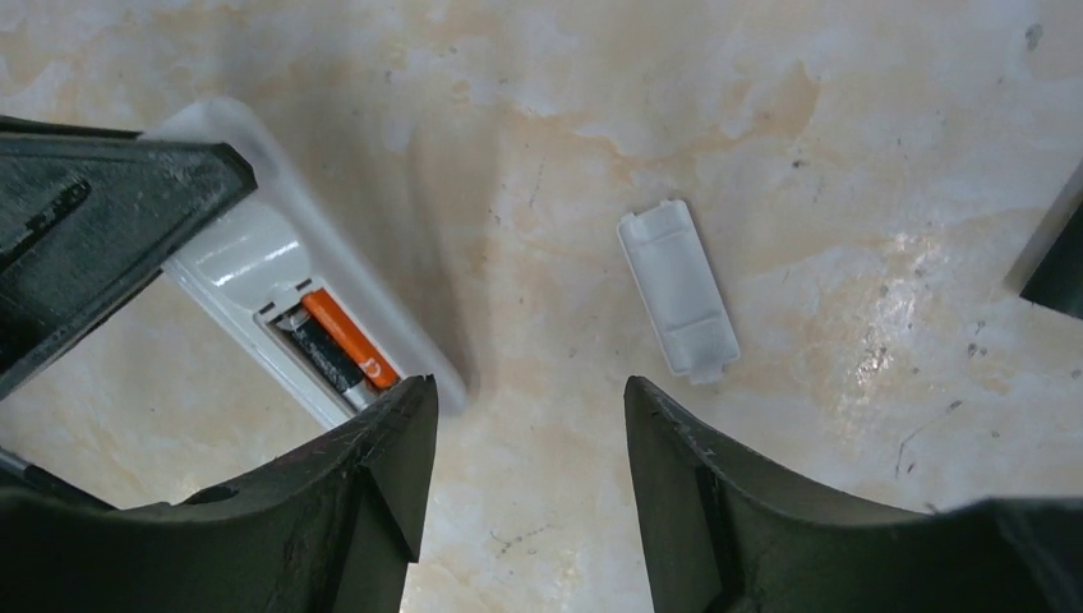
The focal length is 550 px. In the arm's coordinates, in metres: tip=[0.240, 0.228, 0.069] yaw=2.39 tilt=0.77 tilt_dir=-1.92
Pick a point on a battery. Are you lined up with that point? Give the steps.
Battery: pixel (336, 367)
Where the gripper would land if it went straight down: (583, 343)
Gap right in the picture ≈ -0.073 m
Gap up in the picture ≈ -0.005 m
Picture right, in the arm's axes = (cos(yaw), sin(yaw)) = (cos(2.39), sin(2.39)) = (-0.731, 0.683)
Picture up, in the arm's axes = (-sin(yaw), cos(yaw)) = (-0.683, -0.731)
Move = gap right × picture right + gap up × picture up = -0.073 × (-0.731, 0.683) + (-0.005) × (-0.683, -0.731) = (0.057, -0.046) m
Goal = tip + move = (0.240, 0.228) + (0.057, -0.046) = (0.297, 0.182) m
Distance to move = √(0.057² + (-0.046)²) = 0.073 m
Lined up (within 0.02 m)? 0.073 ≥ 0.02, so no
